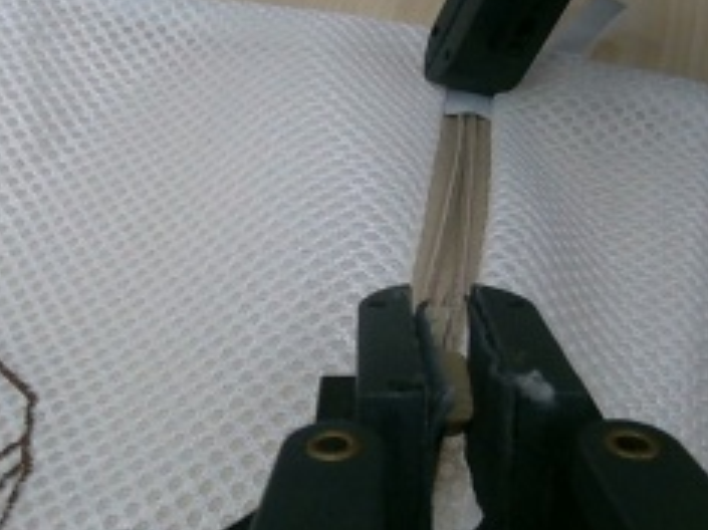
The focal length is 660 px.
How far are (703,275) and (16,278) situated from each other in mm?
167

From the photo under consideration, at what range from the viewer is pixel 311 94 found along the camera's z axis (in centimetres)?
18.4

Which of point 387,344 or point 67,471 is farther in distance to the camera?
point 67,471

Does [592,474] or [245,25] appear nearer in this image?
[592,474]

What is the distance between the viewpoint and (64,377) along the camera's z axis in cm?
14.5

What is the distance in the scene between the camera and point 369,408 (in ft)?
0.256

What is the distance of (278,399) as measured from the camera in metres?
0.129

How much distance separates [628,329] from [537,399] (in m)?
0.087

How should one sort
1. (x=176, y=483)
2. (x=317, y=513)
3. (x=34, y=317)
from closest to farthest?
(x=317, y=513) < (x=176, y=483) < (x=34, y=317)

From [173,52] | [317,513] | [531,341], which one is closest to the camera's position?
[317,513]

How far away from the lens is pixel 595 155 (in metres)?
0.177

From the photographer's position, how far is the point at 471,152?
0.174 m

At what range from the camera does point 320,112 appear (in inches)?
7.11

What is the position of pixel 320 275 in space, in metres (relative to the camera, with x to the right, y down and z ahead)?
(-0.007, 0.003, 0.152)

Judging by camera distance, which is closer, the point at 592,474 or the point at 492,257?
the point at 592,474

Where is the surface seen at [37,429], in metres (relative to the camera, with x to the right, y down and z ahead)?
(-0.066, 0.035, 0.139)

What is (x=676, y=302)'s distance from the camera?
0.155 metres

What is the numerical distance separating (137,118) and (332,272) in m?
0.074

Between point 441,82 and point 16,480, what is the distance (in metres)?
0.140

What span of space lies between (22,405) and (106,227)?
47 mm

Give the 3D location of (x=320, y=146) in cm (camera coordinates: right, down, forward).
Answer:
(-0.8, -3.1, 17.5)

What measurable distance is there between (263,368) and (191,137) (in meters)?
0.076

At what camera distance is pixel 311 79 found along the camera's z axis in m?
0.188
